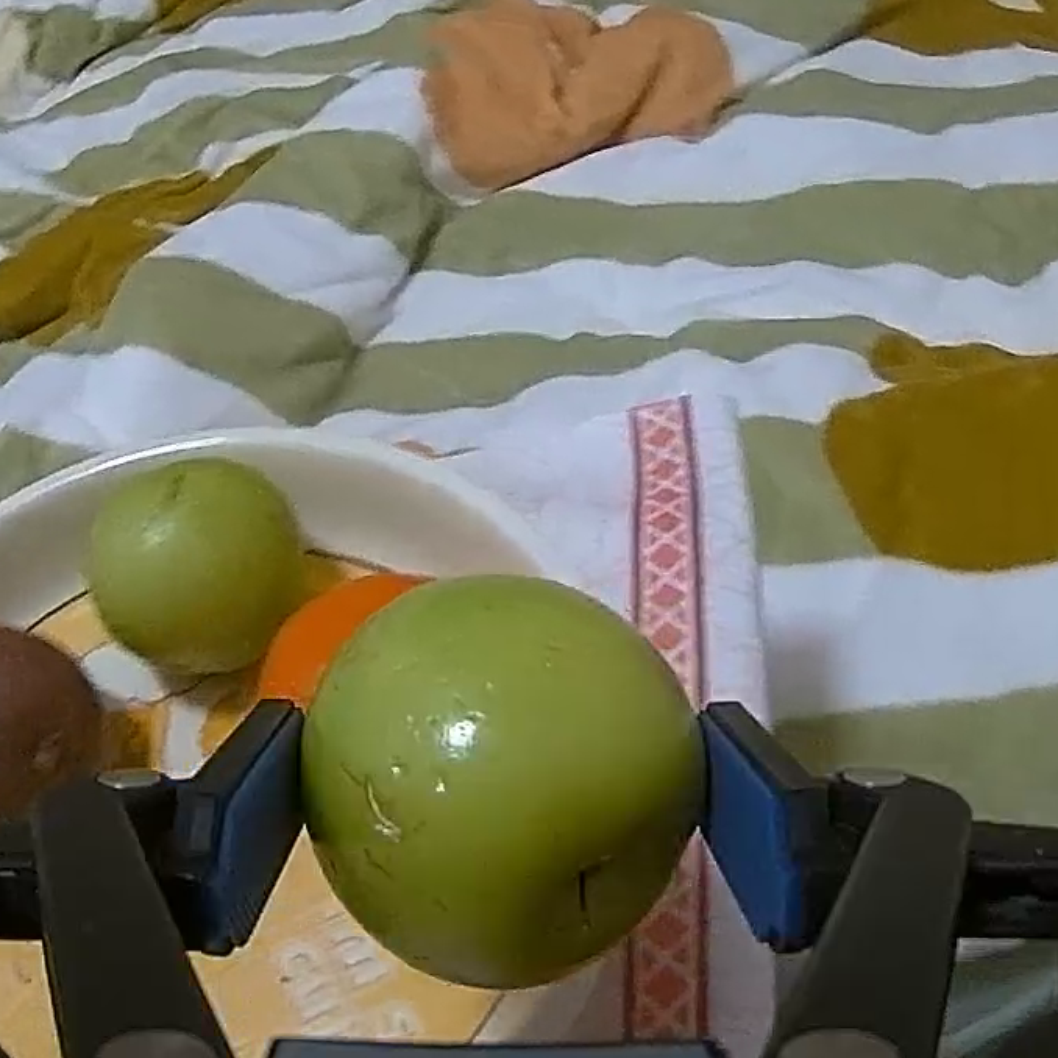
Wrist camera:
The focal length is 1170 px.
Input: Let's figure out how wide the large green apple @ (497,745) is. Answer in cm. Return JSON.
Output: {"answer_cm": 4.6}
Input: the depth at the small green fruit @ (194,554) (cm)? Return JSON.
Output: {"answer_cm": 25.5}
Input: Out of the plate @ (367,506) and the large green apple @ (497,745), which is closer in? Return JSON.
Output: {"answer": "large green apple"}
